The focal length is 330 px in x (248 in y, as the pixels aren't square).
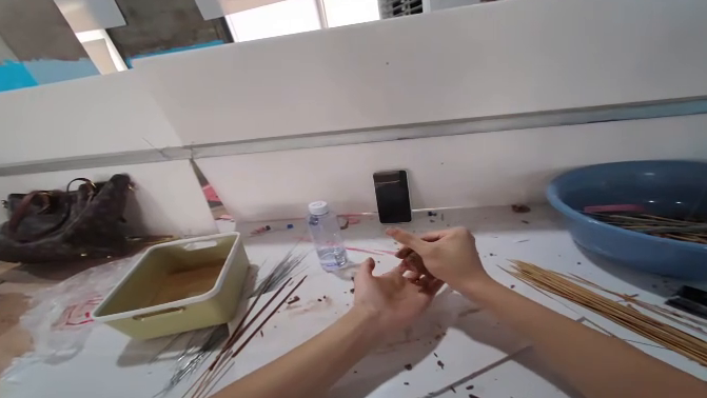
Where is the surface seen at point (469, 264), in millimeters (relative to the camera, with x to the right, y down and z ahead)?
(142, 109, 386)

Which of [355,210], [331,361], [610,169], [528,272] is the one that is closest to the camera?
[331,361]

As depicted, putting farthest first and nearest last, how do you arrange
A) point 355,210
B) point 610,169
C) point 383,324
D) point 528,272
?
point 355,210, point 610,169, point 528,272, point 383,324

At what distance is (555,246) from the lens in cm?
60.7

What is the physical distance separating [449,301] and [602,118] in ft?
1.706

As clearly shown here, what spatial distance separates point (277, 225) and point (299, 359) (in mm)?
604

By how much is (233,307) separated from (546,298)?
0.507 m

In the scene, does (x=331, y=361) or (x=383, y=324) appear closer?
(x=331, y=361)

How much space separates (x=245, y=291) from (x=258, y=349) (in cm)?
18.2

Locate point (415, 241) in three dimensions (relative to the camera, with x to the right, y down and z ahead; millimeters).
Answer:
(80, 74, 408)

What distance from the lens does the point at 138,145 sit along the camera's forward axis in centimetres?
79.1

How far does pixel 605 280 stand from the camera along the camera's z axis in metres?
0.504

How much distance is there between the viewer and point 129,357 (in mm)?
477

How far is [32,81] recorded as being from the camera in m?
2.205

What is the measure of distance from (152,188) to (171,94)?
1.183 feet

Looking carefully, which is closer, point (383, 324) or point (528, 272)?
point (383, 324)

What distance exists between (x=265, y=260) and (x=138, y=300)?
25.5cm

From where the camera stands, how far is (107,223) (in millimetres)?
822

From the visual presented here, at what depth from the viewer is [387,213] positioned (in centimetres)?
77.7

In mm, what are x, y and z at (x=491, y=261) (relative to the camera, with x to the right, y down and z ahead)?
(259, 159, 590)

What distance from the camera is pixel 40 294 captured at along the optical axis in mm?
622

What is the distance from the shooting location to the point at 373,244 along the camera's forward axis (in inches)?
28.25
